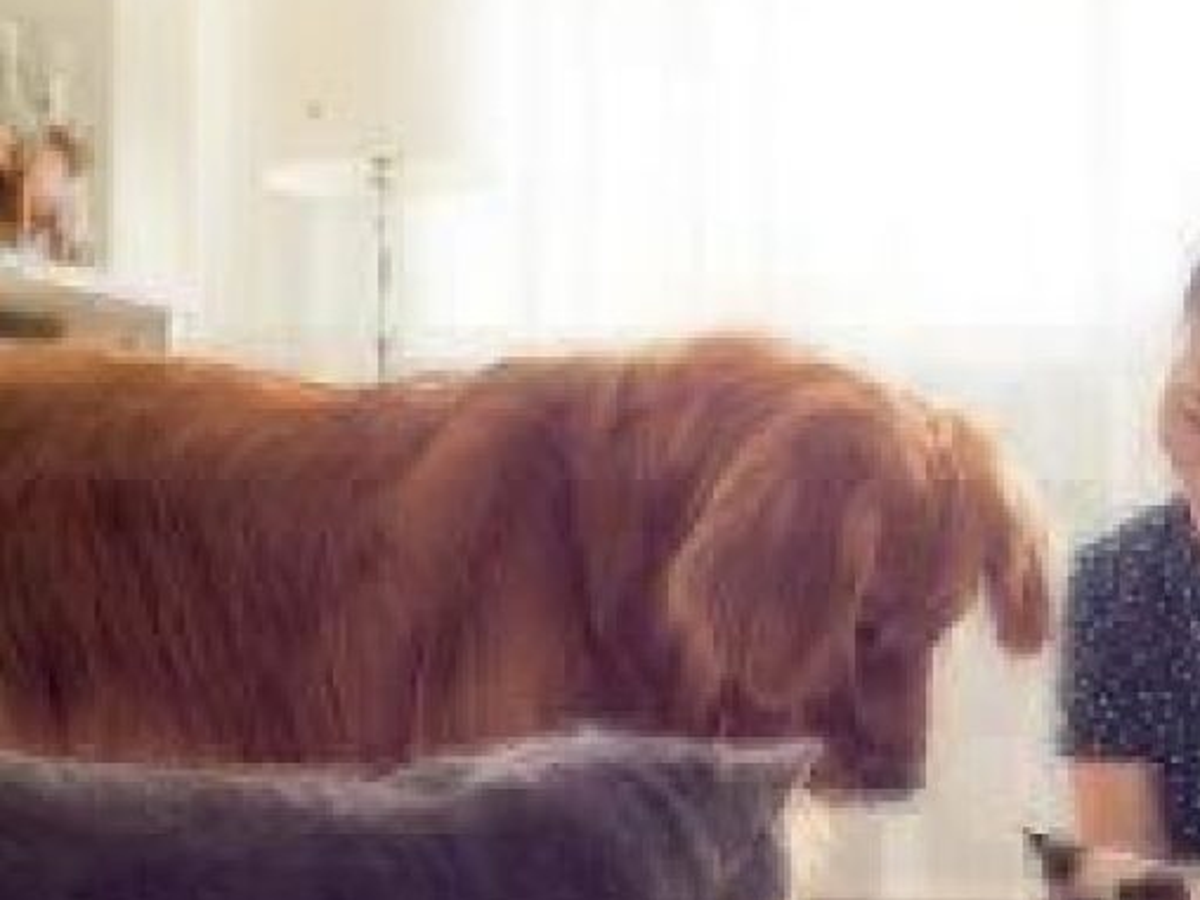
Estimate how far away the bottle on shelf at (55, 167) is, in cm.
427.7
